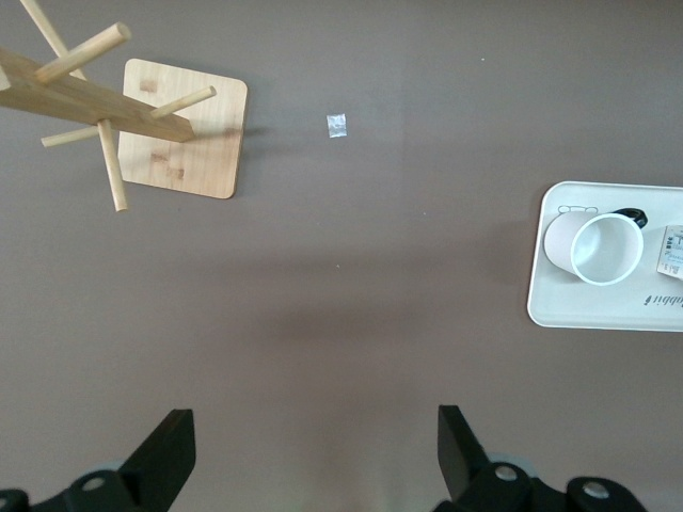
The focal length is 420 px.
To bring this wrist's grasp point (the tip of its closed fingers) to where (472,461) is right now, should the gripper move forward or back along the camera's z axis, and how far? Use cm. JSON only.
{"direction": "back", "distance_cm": 5.0}

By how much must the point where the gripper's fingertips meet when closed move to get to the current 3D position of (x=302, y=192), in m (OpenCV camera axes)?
(-0.050, -0.159, 0.423)

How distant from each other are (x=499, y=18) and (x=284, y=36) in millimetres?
289

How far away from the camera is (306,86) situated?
0.559 meters

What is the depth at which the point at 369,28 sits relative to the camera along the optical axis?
54.7cm

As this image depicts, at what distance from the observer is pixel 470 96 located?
0.567 m

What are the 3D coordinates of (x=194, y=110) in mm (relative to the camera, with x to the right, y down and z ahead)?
(-203, -203, 554)

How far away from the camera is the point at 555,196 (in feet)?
1.954

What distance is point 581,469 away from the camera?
2.254 ft

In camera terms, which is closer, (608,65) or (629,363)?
(608,65)

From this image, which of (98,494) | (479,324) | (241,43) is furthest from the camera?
(479,324)

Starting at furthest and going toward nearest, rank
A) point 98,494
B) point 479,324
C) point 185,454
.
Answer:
point 479,324, point 185,454, point 98,494

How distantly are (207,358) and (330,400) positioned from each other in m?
0.201

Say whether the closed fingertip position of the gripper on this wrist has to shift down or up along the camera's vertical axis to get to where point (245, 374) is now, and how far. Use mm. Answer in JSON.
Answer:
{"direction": "down", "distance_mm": 115}

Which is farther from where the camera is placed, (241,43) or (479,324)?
(479,324)

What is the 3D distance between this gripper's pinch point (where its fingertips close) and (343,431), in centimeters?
54.2

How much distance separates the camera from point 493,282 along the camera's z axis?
62.0 cm

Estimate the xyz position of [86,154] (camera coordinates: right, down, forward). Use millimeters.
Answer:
(-358, -148, 569)

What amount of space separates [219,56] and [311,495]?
68.9cm

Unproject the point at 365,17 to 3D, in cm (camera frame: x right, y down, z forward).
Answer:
(2.7, -32.2, 54.4)

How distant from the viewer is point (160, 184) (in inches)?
22.51

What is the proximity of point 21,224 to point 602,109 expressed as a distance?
839 millimetres

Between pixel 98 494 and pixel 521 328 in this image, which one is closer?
pixel 98 494

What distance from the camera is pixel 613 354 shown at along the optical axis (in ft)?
2.129

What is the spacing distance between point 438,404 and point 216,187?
47.4cm

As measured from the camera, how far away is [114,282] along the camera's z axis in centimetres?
60.5

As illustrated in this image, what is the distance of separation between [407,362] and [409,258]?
0.537 ft
